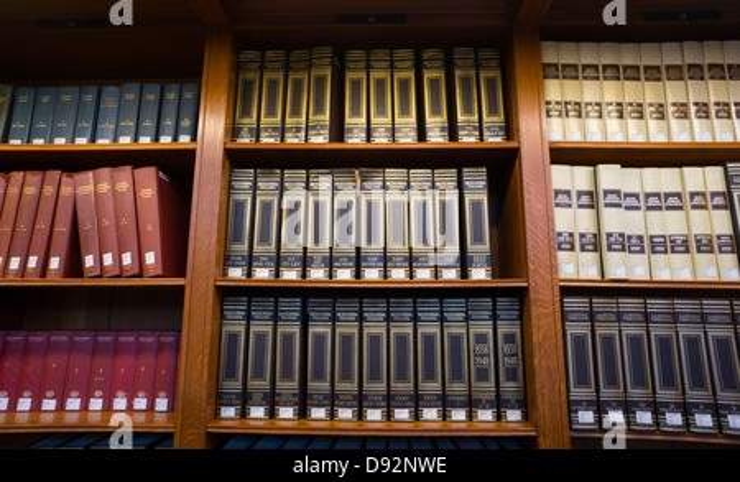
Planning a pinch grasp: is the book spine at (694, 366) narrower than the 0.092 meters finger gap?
Yep.
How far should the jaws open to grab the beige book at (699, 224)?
0.05 meters.
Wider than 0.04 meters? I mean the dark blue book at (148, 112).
Yep.
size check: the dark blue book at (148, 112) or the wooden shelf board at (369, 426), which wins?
The wooden shelf board.
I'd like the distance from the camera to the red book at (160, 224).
1.27 meters.
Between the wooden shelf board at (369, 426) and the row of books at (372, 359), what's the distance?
0.14 meters.
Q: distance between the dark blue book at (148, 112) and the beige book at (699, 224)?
1.36 meters.
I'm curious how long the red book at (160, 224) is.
0.27 meters.
